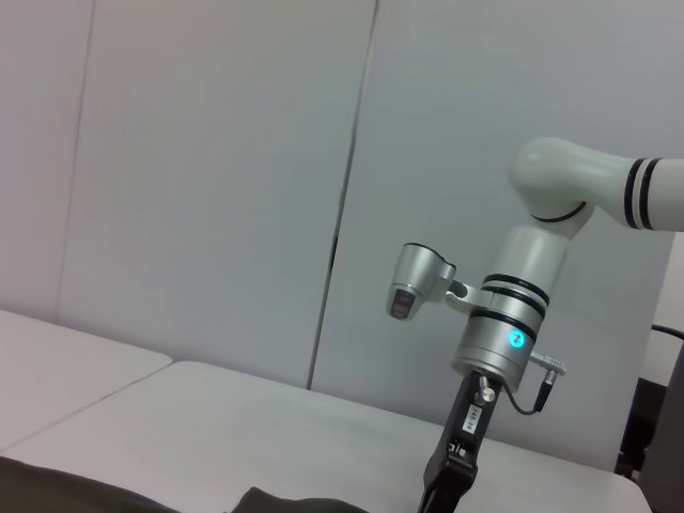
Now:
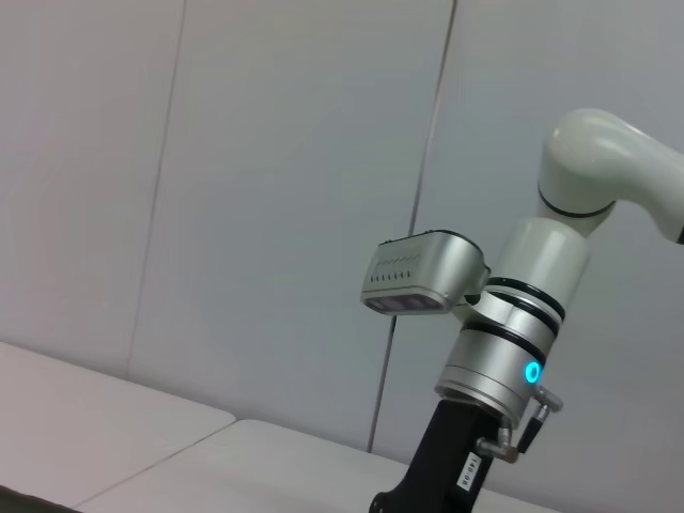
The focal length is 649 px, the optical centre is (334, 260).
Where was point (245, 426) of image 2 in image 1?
[183, 368]
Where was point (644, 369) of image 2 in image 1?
[573, 305]
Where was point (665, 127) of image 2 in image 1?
[601, 66]
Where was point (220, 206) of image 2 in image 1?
[151, 142]
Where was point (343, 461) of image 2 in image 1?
[281, 399]
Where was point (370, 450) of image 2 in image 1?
[309, 387]
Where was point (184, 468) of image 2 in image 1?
[117, 410]
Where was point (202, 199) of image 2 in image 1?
[132, 134]
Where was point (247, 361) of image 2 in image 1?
[183, 303]
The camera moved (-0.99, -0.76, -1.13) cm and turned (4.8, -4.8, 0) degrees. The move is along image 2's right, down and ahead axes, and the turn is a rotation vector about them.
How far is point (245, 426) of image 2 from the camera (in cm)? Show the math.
Same point in image 1: (183, 368)
Lens distortion: small
Corrected for the turn = (183, 368) rotated by (-4.8, 4.8, 0) degrees = (237, 423)
Parallax in x = 237 - 245 = -8 px, too small to triangulate
Depth by eye: about 85.8 cm
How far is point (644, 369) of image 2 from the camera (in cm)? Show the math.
Same point in image 1: (573, 305)
Lens distortion: small
Corrected for the turn = (573, 305) rotated by (-4.8, 4.8, 0) degrees = (640, 363)
Parallax in y = 363 - 369 = -6 px, too small to triangulate
Depth by eye: about 75.3 cm
